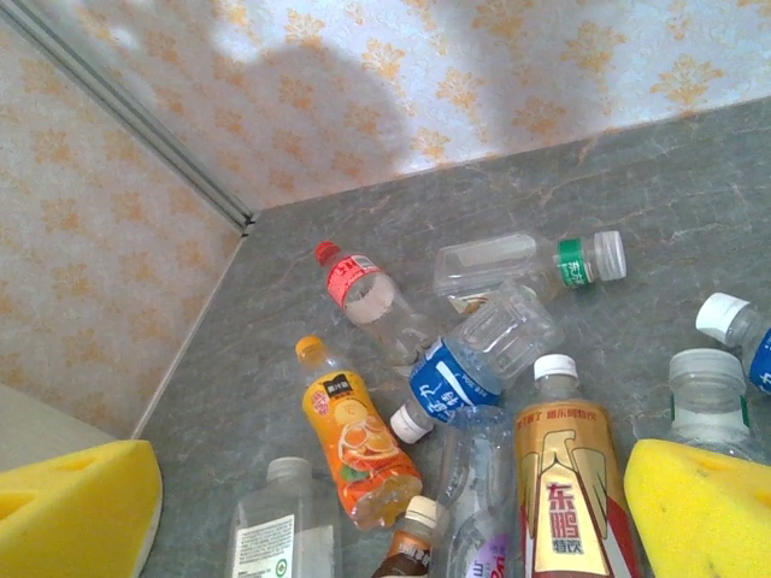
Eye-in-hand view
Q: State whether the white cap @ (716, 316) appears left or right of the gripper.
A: right
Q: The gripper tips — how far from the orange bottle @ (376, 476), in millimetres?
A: 280mm
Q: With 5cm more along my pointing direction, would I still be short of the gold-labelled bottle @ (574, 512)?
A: yes
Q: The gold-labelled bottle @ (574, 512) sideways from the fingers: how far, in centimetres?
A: right by 10.4cm
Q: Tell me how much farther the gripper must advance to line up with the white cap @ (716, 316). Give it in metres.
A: 0.199m
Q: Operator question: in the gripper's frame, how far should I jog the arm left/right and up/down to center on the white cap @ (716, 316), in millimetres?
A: right by 214mm and down by 80mm
